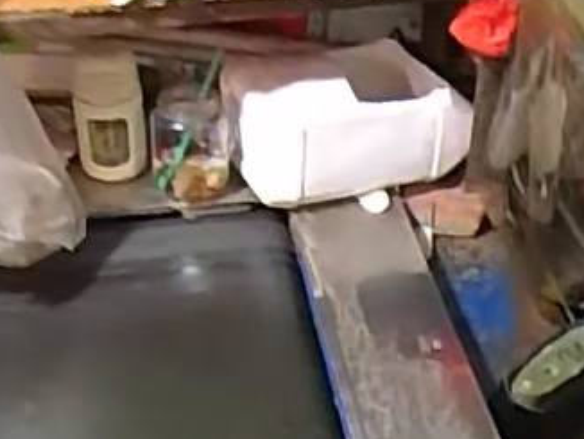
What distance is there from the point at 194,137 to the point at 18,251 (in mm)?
248

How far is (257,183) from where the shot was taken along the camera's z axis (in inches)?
46.84

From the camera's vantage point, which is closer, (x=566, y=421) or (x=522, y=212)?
(x=566, y=421)

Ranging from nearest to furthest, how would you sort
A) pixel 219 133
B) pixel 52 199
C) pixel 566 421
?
pixel 566 421, pixel 52 199, pixel 219 133

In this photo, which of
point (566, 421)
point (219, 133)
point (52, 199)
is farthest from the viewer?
point (219, 133)

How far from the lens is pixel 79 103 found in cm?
116.4

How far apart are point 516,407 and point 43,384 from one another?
1.455ft

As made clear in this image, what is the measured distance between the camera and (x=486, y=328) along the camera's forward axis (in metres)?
1.153

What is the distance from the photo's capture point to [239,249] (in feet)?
3.793

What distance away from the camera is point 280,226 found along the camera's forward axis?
116.4cm

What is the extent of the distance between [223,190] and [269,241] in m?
0.083

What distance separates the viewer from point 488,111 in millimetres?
1168

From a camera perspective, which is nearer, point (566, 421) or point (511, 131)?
point (566, 421)

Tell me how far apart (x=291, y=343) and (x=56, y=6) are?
1.290 feet

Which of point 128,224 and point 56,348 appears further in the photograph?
point 128,224

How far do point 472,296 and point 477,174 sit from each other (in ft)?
0.475

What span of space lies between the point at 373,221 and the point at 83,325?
348mm

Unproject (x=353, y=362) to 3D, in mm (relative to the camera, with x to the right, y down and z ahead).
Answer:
(59, 137, 995)

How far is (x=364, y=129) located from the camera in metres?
1.152

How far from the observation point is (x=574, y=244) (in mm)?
1154

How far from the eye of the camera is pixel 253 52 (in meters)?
1.259

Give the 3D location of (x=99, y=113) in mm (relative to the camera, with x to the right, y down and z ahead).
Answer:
(-210, -115, 1167)

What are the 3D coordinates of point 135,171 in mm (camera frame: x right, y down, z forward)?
(-178, -55, 1213)
